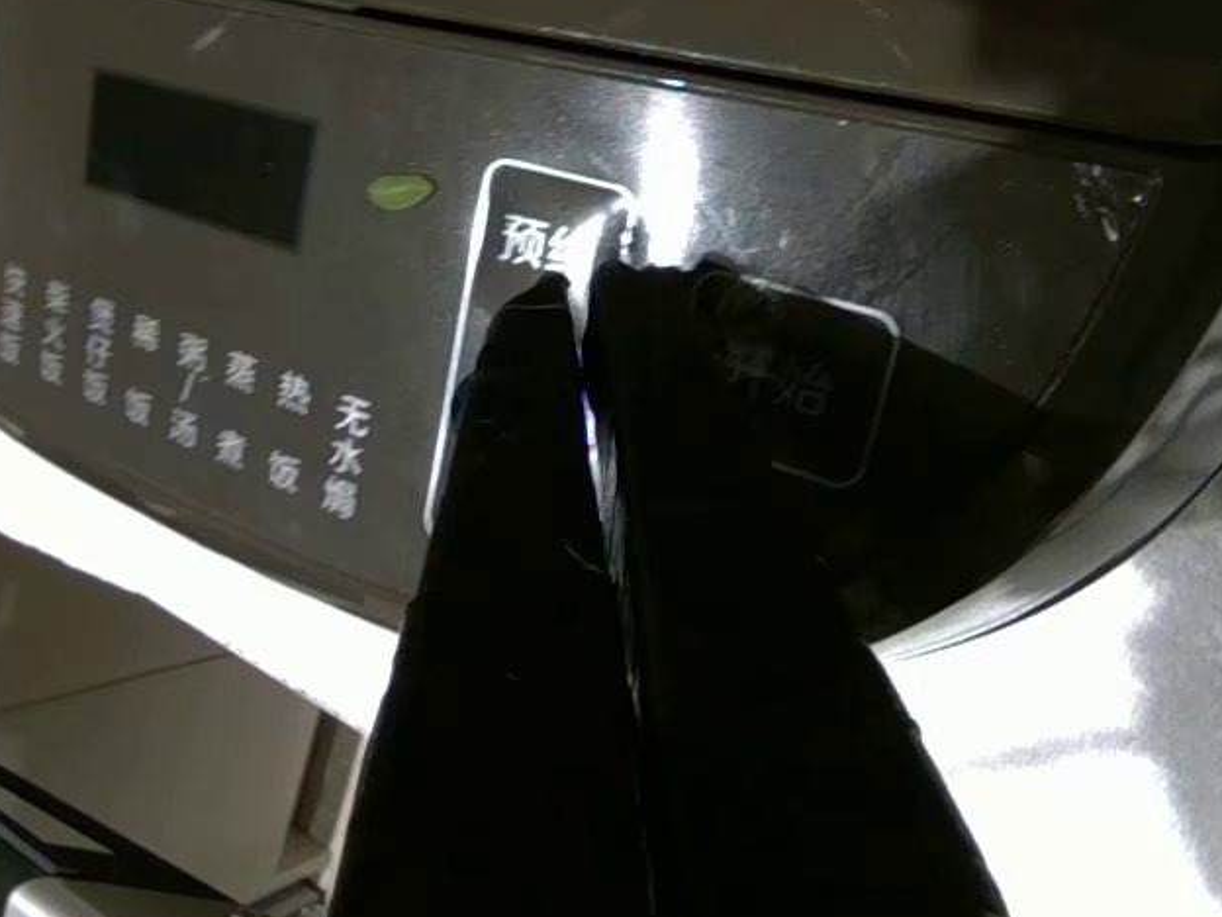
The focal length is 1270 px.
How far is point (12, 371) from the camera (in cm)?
19.2
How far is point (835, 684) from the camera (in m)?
0.08
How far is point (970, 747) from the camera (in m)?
0.29
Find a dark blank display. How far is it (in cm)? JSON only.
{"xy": [198, 153], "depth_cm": 16.3}
